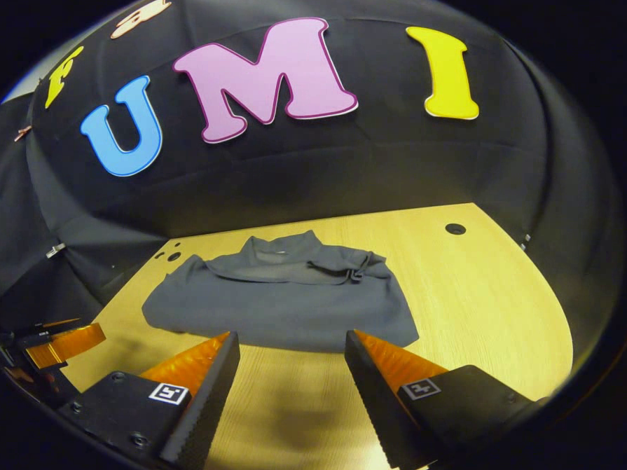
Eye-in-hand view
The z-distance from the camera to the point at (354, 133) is 45.0 cm.
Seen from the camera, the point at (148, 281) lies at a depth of 54.2 cm.
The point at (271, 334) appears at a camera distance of 31.9 cm.
